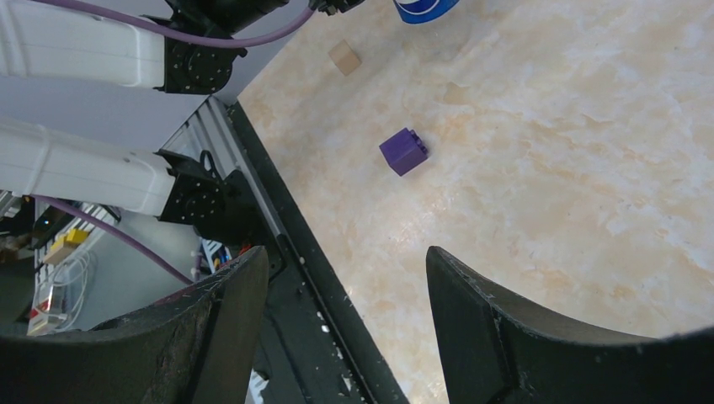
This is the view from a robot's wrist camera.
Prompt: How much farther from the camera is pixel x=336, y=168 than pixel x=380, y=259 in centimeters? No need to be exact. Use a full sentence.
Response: The depth of pixel x=336, y=168 minus the depth of pixel x=380, y=259 comes out to 7cm.

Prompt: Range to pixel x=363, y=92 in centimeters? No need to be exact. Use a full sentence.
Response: Pixel x=363, y=92 sits 50cm from the camera.

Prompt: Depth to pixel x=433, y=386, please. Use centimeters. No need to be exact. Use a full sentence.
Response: Looking through the camera, pixel x=433, y=386 is about 34cm away.

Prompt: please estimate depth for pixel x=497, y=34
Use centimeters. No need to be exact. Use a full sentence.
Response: The camera sees pixel x=497, y=34 at a depth of 42cm.

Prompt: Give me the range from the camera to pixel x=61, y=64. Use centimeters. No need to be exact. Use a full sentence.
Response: Along the camera's viewing axis, pixel x=61, y=64 is 29cm out.

